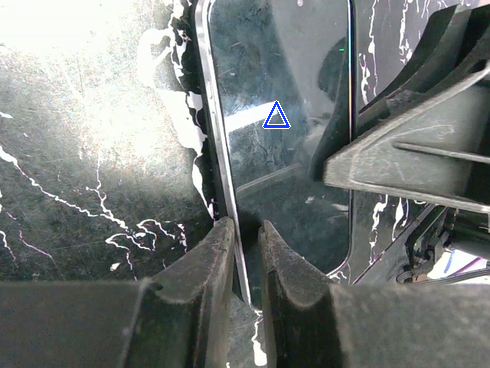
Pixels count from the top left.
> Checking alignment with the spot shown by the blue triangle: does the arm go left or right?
For the spot shown by the blue triangle, it's right.
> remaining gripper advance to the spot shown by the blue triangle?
It's 3.4 cm.
